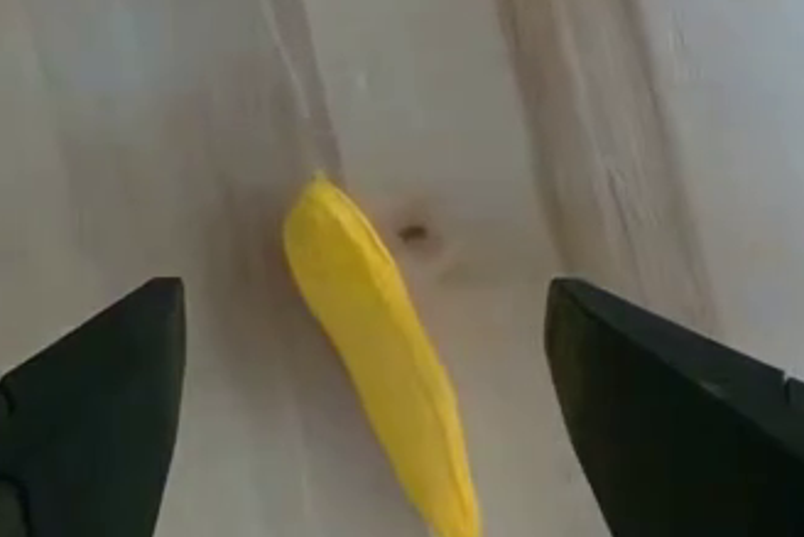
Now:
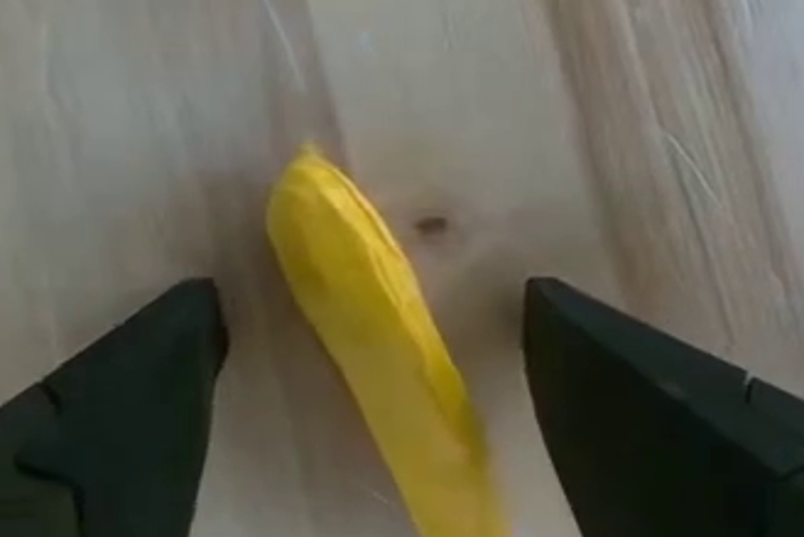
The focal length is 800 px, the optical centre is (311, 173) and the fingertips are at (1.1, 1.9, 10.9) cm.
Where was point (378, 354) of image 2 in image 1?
[372, 340]
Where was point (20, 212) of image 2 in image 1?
[72, 221]
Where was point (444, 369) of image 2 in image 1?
[426, 352]
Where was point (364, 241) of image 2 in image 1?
[362, 250]
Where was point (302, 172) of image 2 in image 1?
[313, 194]
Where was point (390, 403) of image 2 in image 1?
[380, 378]
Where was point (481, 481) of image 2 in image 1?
[454, 441]
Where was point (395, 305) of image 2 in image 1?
[386, 302]
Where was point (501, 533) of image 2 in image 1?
[468, 480]
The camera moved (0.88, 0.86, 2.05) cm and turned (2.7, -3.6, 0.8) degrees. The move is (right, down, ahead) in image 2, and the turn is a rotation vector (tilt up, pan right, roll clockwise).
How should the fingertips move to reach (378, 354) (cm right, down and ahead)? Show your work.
Same point in image 1: (372, 340)
Lens distortion: small
Corrected for the turn = (372, 340) rotated by (-2.7, 3.6, -0.8) degrees = (426, 380)
Parallax in x = 426 − 378 = 48 px
Pixels from centre = 426 − 311 = 115 px
Depth = (focal length × move right − pixels from centre × move ahead) / parallax = (800 × 0.88 − 115 × 2.05) / 48 = (704 − 235.75) / 48 = 468.25 / 48 = 9.8 cm
Right of the camera = (x − centre x) × depth / focal length = (378 − 311) × 9.8 / 800 = 0.8 cm
Down from the camera = (y − centre y) × depth / focal length = (354 − 173) × 9.8 / 800 = 2.2 cm
Offset = (right, down, depth) − fingertips = (0.8, 2.2, 9.8) − (1.1, 1.9, 10.9) = (-0.3, 0.3, -1.1) cm
Would the fingertips close on that exact spot? yes
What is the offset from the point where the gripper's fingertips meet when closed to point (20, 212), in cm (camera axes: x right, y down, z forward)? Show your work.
Same point in image 1: (72, 221)
Lens distortion: small
Corrected for the turn = (72, 221) rotated by (-2.7, 3.6, -0.8) degrees = (126, 261)
Parallax in x = 126 − 20 = 106 px
Pixels from centre = 126 − 311 = -185 px
Depth = (focal length × move right − pixels from centre × move ahead) / parallax = (800 × 0.88 − (-185) × 2.05) / 106 = (704 − (-379.25)) / 106 = 1083.25 / 106 = 10.2 cm
Right of the camera = (x − centre x) × depth / focal length = (20 − 311) × 10.2 / 800 = -3.7 cm
Down from the camera = (y − centre y) × depth / focal length = (212 − 173) × 10.2 / 800 = 0.5 cm
Offset = (right, down, depth) − fingertips = (-3.7, 0.5, 10.2) − (1.1, 1.9, 10.9) = (-4.8, -1.4, -0.7) cm
Would the fingertips close on that exact spot? maybe
